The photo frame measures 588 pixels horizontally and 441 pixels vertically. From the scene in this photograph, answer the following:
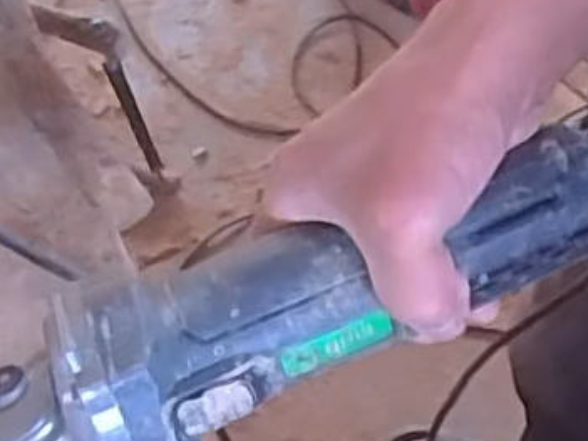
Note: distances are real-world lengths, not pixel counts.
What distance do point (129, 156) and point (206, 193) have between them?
4.94 inches

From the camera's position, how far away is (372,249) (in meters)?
0.350

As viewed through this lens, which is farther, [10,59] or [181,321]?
[10,59]

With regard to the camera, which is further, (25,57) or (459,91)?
(25,57)

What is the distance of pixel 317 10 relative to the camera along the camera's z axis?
159.6 centimetres

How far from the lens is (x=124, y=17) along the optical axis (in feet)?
5.150

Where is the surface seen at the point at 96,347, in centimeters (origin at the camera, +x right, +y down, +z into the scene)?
(-6.9, 4.5, 34.8)

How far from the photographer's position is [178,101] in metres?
1.514

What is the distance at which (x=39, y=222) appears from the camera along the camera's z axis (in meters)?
0.632

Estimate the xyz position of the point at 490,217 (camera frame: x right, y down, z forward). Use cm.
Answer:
(7.1, -0.1, 37.6)

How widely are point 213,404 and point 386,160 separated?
0.346 ft

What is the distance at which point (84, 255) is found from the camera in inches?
24.67

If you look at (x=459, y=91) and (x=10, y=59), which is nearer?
(x=459, y=91)

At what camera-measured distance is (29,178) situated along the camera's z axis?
0.652 metres

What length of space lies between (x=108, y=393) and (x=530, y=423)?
3.030 ft

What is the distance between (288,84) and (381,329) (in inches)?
47.87

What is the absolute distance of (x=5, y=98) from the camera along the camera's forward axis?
2.232 ft

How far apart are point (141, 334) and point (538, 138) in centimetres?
16.5

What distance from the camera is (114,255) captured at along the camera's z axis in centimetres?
62.8

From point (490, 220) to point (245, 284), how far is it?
0.093 metres

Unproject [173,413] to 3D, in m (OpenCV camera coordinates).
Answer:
(-0.043, 0.068, 0.353)
